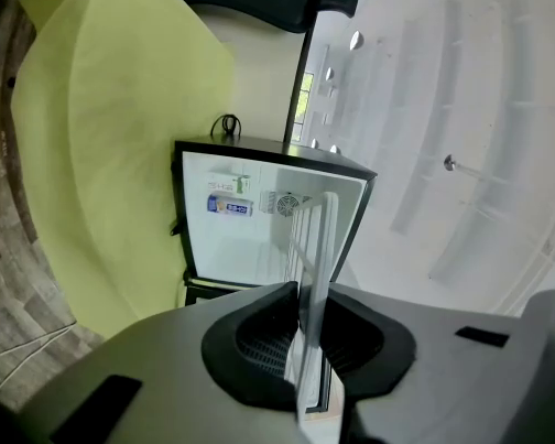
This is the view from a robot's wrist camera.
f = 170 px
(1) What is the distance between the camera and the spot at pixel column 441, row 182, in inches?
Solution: 71.1 inches.
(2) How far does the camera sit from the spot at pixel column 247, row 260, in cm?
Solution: 60.2 centimetres.
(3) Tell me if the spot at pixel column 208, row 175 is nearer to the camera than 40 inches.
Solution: Yes.
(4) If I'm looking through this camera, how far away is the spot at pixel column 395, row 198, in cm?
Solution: 278.2 centimetres.
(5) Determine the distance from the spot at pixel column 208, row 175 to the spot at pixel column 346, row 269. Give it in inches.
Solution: 98.2 inches.
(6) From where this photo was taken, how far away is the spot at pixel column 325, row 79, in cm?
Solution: 292.8 centimetres.
